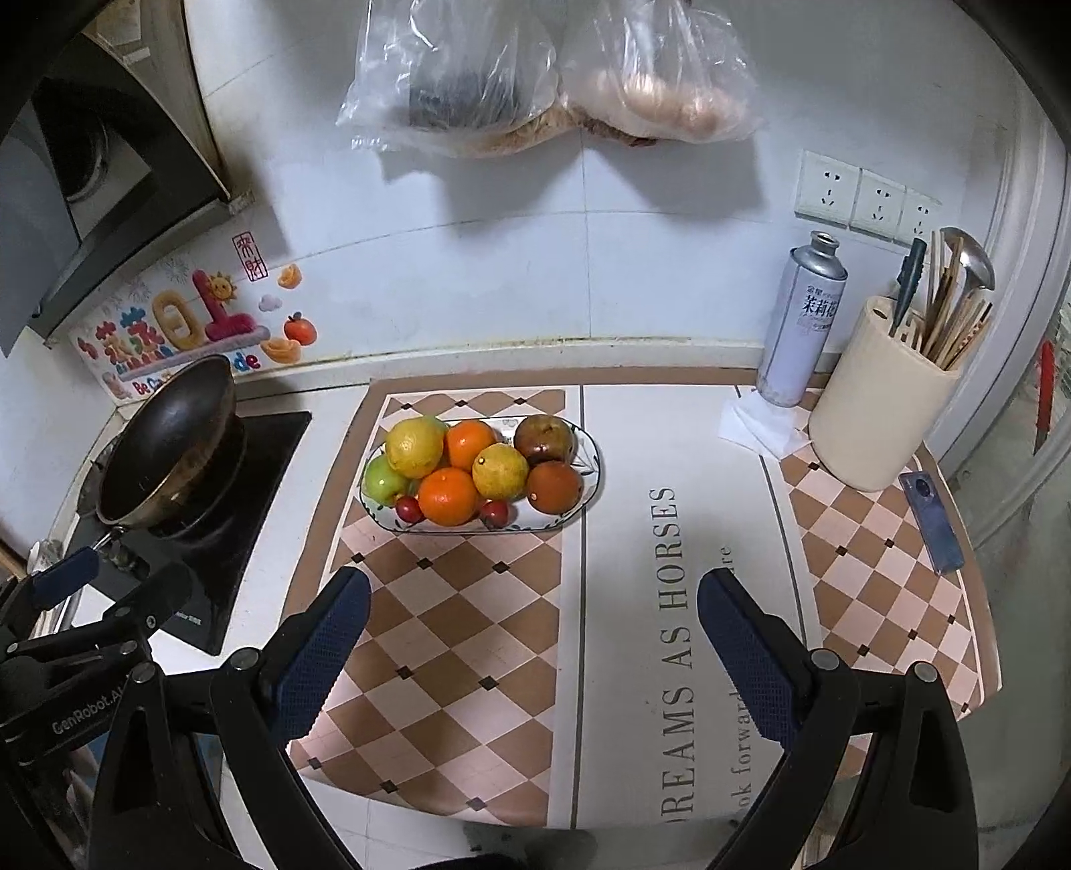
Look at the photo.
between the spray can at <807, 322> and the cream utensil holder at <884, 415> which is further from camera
The spray can is deeper.

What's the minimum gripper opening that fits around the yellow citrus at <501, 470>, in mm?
About 55 millimetres, judging by the image.

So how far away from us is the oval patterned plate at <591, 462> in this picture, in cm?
I'd estimate 45 centimetres.

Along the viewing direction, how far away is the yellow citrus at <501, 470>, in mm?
Its depth is about 399 millimetres.

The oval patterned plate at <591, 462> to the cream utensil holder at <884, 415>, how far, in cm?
Estimated: 35 centimetres.

